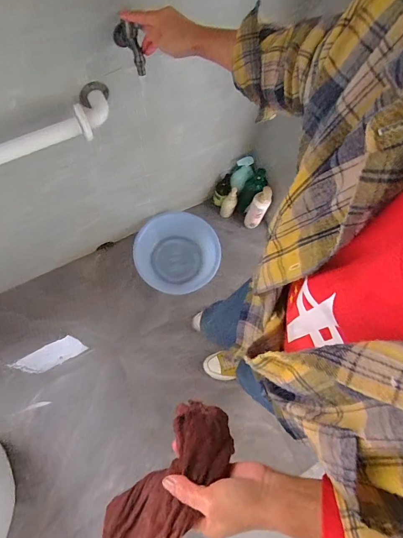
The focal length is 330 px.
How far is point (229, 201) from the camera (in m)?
1.340
